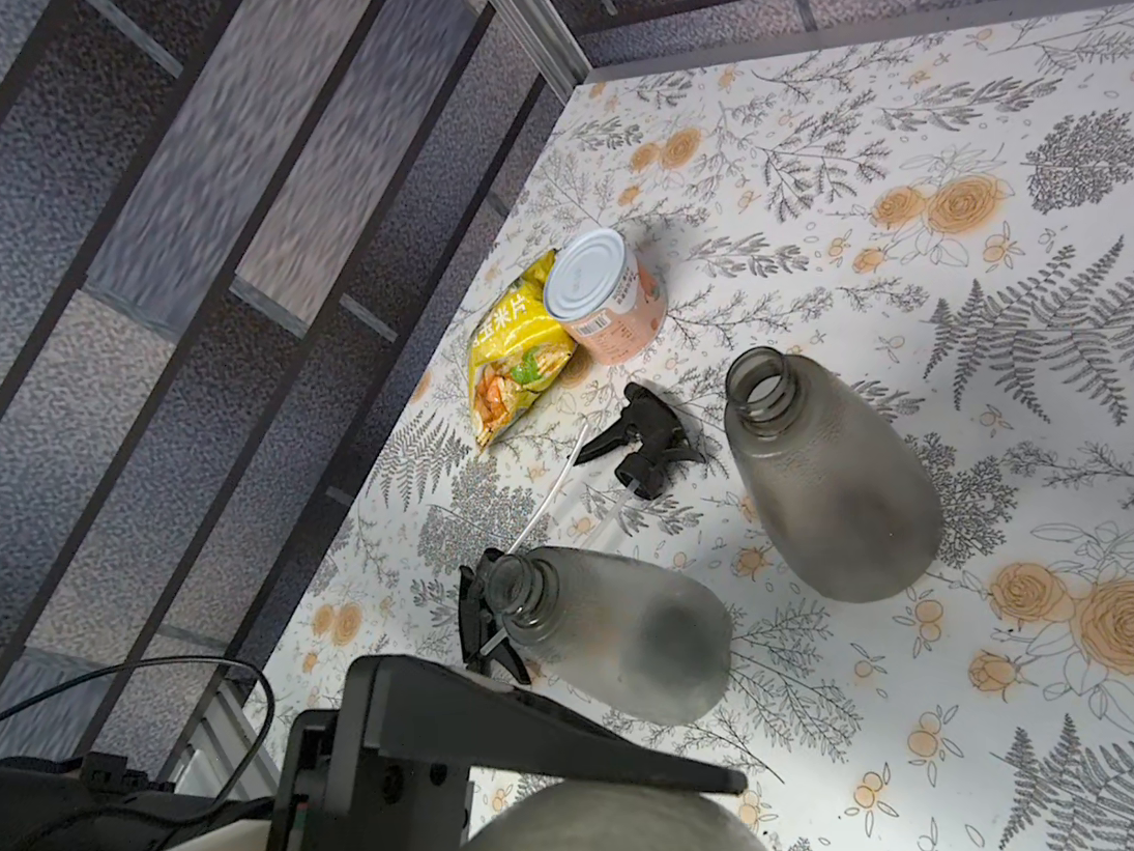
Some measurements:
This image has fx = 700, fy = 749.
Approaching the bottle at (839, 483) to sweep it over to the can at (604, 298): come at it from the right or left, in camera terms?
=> right
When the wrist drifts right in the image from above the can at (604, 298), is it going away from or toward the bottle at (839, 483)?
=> toward
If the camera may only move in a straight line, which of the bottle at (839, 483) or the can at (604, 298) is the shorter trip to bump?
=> the bottle
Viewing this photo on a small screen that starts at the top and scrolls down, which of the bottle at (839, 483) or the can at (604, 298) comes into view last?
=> the bottle
